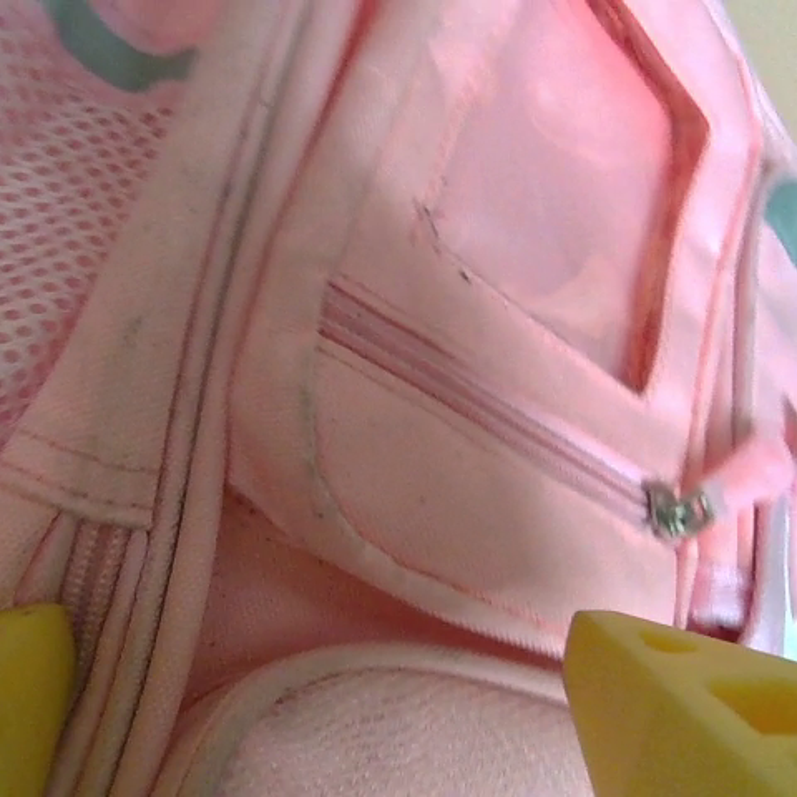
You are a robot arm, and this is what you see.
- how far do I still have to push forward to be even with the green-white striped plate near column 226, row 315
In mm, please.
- no green-white striped plate visible
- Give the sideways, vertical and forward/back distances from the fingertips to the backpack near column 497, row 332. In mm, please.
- right by 33 mm, up by 30 mm, forward by 46 mm
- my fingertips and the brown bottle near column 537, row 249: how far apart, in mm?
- no brown bottle in this image
